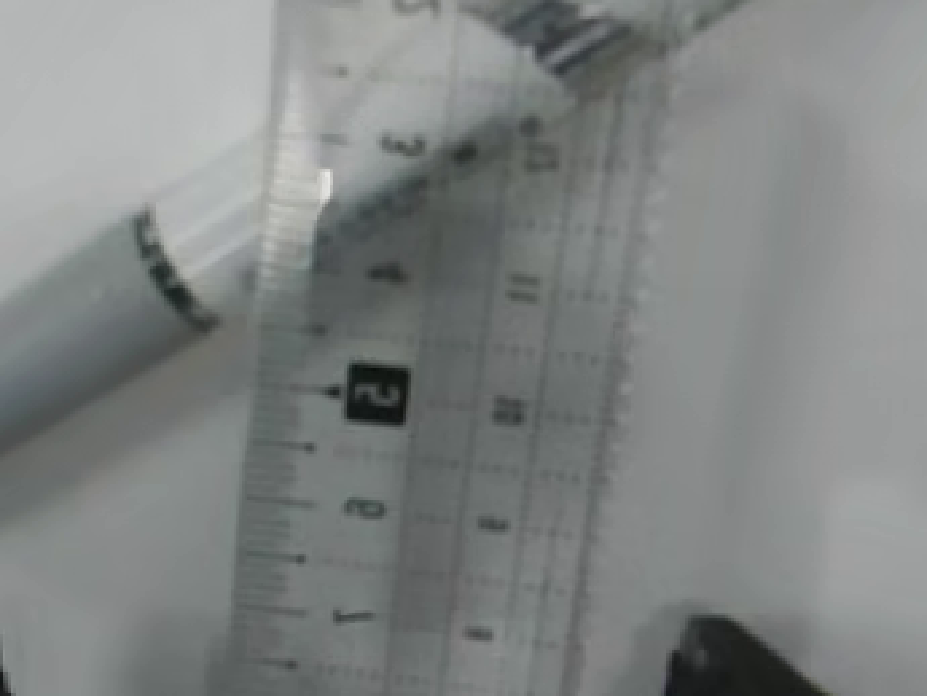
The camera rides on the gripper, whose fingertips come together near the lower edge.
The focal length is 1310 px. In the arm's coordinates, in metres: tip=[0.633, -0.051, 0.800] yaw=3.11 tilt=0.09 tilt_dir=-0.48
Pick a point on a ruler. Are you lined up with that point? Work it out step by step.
Ruler: at (423, 463)
Going straight down, the gripper lands at: (330, 659)
Offset right in the picture ≈ 0.008 m
Offset up in the picture ≈ 0.022 m
Picture right, in the arm's axes = (cos(yaw), sin(yaw)) = (cos(3.11), sin(3.11)) = (-1.000, 0.032)
Picture up, in the arm's axes = (-sin(yaw), cos(yaw)) = (-0.032, -1.000)
Move = offset right × picture right + offset up × picture up = 0.008 × (-1.000, 0.032) + 0.022 × (-0.032, -1.000) = (-0.009, -0.022) m
Goal = tip + move = (0.633, -0.051) + (-0.009, -0.022) = (0.624, -0.073) m
Length of the move = √((-0.009)² + (-0.022)²) = 0.024 m
Lined up (within 0.02 m)? 0.024 ≥ 0.02, so no
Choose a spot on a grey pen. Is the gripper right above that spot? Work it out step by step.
Grey pen: at (14, 369)
Going straight down, the gripper lands at: (330, 659)
Offset right in the picture ≈ -0.027 m
Offset up in the picture ≈ 0.028 m
Picture right, in the arm's axes = (cos(yaw), sin(yaw)) = (cos(3.11), sin(3.11)) = (-1.000, 0.032)
Picture up, in the arm's axes = (-sin(yaw), cos(yaw)) = (-0.032, -1.000)
Move = offset right × picture right + offset up × picture up = -0.027 × (-1.000, 0.032) + 0.028 × (-0.032, -1.000) = (0.026, -0.029) m
Goal = tip + move = (0.633, -0.051) + (0.026, -0.029) = (0.659, -0.080) m
Length of the move = √(0.026² + (-0.029)²) = 0.039 m
Lined up (within 0.02 m)? 0.039 ≥ 0.02, so no
